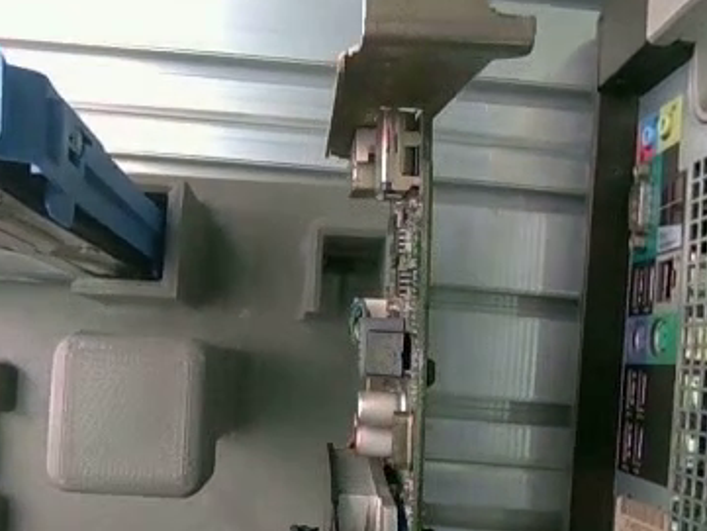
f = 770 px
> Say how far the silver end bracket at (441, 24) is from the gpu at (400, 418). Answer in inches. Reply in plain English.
The actual distance between the silver end bracket at (441, 24) and the gpu at (400, 418) is close to 2.7 in.
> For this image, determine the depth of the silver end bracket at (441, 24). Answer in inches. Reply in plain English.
The image puts the silver end bracket at (441, 24) at a depth of 4.3 in.
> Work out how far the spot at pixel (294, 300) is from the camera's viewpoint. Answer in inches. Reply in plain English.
From where the picture was taken, the spot at pixel (294, 300) is about 11.0 in away.
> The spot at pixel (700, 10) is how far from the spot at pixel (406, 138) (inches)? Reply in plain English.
A straight line from the spot at pixel (406, 138) to the spot at pixel (700, 10) would be 5.2 in long.
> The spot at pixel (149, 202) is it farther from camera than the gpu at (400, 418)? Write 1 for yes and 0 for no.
1
